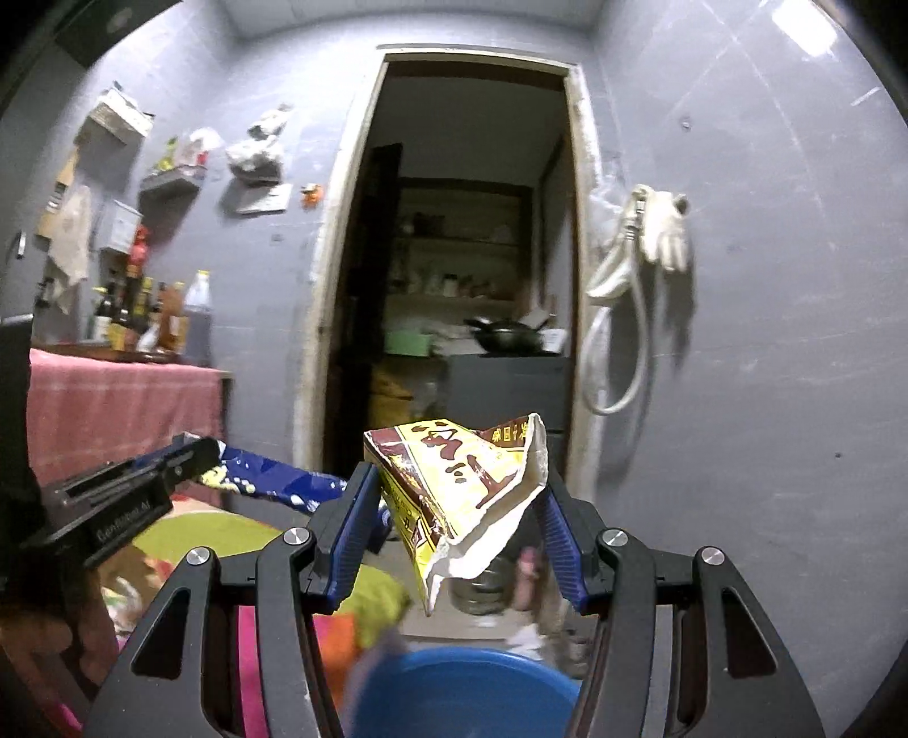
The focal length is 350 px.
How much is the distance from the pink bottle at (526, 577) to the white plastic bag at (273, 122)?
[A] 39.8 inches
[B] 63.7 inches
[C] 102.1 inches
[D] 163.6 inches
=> [B] 63.7 inches
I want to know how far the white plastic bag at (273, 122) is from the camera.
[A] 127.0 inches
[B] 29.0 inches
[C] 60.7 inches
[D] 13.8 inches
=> [B] 29.0 inches
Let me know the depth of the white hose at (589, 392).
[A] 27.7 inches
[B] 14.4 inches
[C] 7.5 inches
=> [A] 27.7 inches
